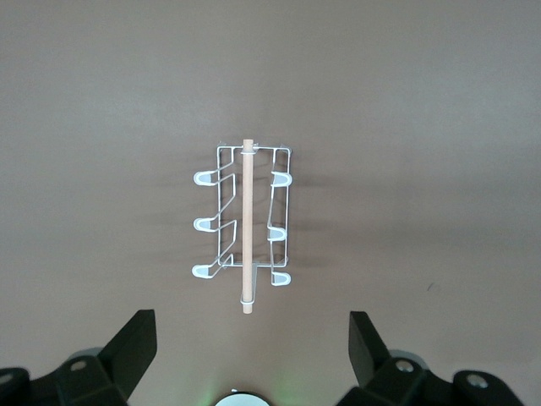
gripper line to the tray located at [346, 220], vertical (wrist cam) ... Not visible
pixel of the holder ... [245, 216]
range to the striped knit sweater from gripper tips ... No striped knit sweater in view
